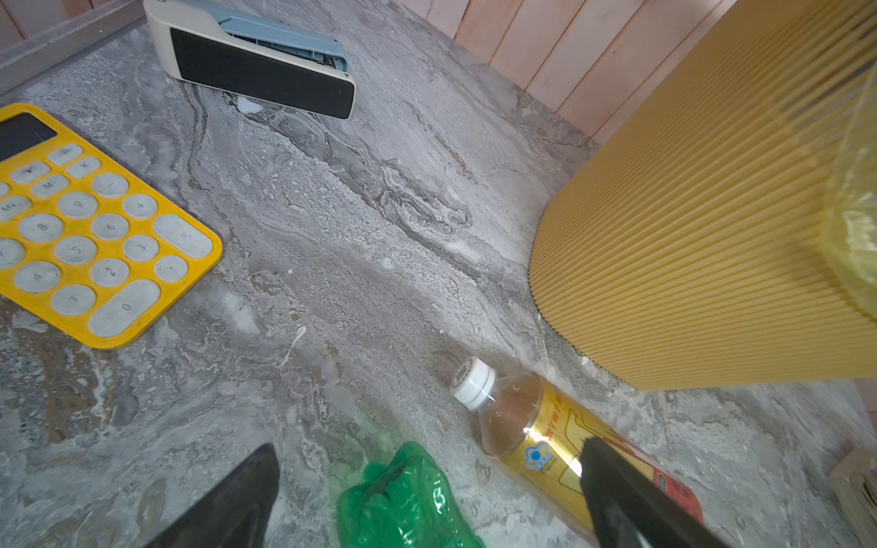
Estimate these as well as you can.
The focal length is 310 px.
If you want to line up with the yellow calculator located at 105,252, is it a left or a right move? Left, as far as I can tell.
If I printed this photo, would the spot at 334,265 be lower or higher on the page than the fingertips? In the photo, the spot at 334,265 appears higher than the fingertips.
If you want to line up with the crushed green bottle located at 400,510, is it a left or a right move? Left, as far as I can tell.
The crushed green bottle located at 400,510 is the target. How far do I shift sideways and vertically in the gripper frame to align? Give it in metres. It's 0.014 metres left and 0.075 metres down in the gripper's frame.
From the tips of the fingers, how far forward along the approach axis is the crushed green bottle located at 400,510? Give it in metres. Around 0.028 metres to go.
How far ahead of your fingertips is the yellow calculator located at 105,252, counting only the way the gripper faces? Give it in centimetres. 10.8 centimetres ahead.
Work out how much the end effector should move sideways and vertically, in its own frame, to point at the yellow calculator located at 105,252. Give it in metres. The in-plane displacement from the gripper axis to the yellow calculator located at 105,252 amounts to 0.187 metres left and 0.023 metres up.
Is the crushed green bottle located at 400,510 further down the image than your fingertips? Yes.
